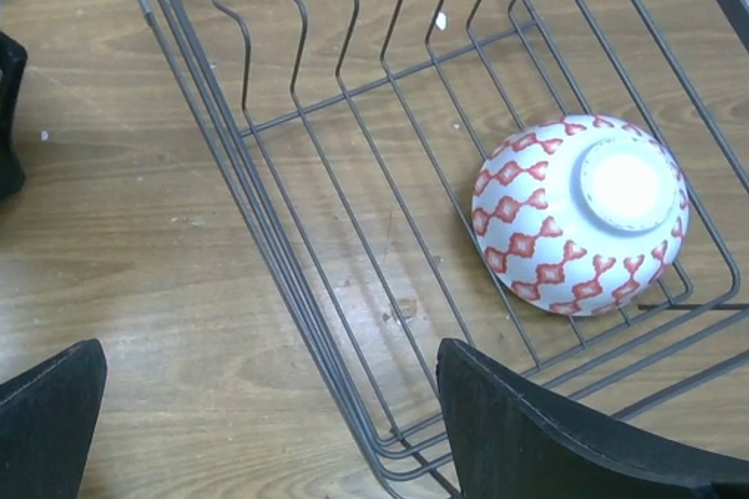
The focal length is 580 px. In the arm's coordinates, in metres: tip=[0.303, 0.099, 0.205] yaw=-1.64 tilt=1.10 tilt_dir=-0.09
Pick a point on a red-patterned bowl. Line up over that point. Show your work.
Red-patterned bowl: pixel (581, 198)
Going straight down, the gripper lands at: (267, 387)
Offset right in the image ≈ 0.154 m
Offset up in the image ≈ 0.087 m
Image right, in the arm's axes = (cos(yaw), sin(yaw)) = (cos(-1.64), sin(-1.64)) = (-0.069, -0.998)
Image up, in the arm's axes = (-sin(yaw), cos(yaw)) = (0.998, -0.069)
Move = offset right × image right + offset up × image up = 0.154 × (-0.069, -0.998) + 0.087 × (0.998, -0.069) = (0.076, -0.160) m
Goal = tip + move = (0.303, 0.099) + (0.076, -0.160) = (0.379, -0.061) m
Distance to move = √(0.076² + (-0.160)²) = 0.177 m
Lined up before the move (within 0.02 m)? 0.177 ≥ 0.02, so no
